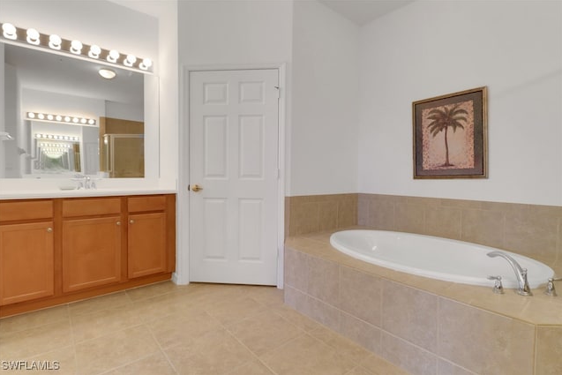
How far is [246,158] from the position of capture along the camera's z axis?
96.2 inches

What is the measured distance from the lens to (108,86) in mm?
2664

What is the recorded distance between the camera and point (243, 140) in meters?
2.43

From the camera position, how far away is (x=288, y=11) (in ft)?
7.63

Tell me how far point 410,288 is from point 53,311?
2.44 metres

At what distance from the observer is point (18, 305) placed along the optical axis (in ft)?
6.16

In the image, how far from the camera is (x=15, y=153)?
2187mm

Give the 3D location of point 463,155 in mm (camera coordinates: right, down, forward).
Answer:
(1468, -255, 2146)

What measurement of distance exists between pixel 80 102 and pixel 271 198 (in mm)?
2025

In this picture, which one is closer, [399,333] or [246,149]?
[399,333]

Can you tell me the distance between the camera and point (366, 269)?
61.4 inches

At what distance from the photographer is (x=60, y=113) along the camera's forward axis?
2410 mm

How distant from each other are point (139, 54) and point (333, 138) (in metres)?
2.23

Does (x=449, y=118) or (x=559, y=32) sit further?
(x=449, y=118)

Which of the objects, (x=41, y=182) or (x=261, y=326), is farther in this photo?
(x=41, y=182)

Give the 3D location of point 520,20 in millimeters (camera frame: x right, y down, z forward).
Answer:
(1656, -1151, 1843)

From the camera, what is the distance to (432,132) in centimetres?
233

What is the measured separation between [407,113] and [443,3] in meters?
0.91

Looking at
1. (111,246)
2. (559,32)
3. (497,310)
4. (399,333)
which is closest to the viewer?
(497,310)

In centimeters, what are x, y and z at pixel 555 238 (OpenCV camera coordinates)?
(178, 33, 173)

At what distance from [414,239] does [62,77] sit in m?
3.45

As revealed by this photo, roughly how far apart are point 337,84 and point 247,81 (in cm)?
92

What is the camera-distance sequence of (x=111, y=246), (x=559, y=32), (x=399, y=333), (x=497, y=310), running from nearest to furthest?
(x=497, y=310) < (x=399, y=333) < (x=559, y=32) < (x=111, y=246)
